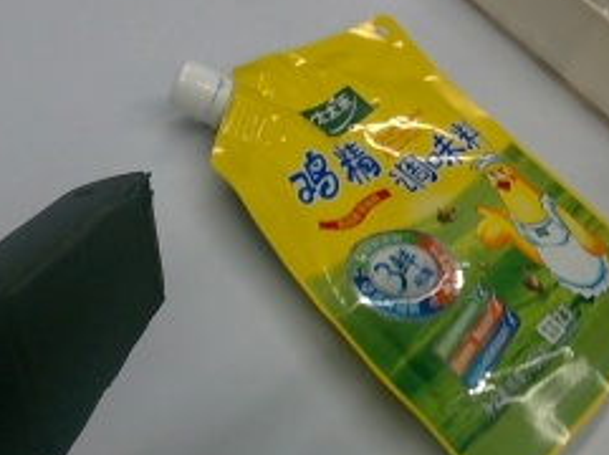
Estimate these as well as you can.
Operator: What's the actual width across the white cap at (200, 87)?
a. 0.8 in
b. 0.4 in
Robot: a.
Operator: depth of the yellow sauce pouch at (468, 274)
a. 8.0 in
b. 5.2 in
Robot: a.
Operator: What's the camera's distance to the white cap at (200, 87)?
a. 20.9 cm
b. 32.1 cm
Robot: a.
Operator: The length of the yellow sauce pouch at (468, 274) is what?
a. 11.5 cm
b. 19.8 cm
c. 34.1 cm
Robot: b.
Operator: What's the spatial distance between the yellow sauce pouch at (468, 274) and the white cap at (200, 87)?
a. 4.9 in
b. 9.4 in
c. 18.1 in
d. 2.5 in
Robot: a.
